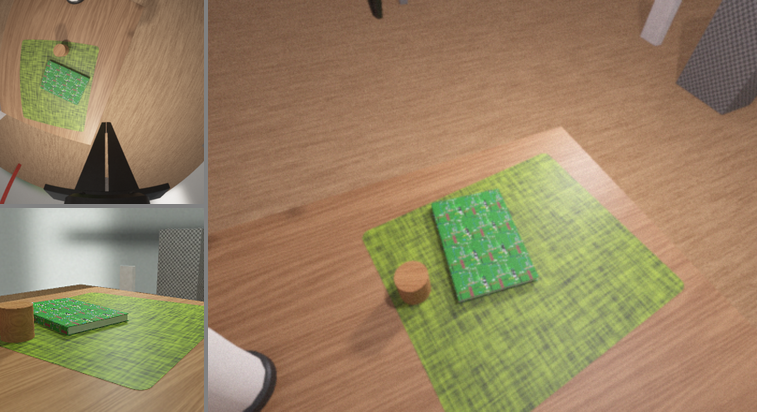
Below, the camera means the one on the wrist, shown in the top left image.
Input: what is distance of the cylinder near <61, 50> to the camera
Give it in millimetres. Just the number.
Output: 376
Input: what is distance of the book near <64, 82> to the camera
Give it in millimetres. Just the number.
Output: 466
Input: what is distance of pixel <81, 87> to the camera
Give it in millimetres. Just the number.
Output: 475
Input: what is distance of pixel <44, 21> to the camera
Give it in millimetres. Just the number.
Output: 360
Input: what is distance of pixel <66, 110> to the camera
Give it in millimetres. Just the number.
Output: 539
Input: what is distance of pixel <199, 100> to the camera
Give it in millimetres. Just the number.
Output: 1437
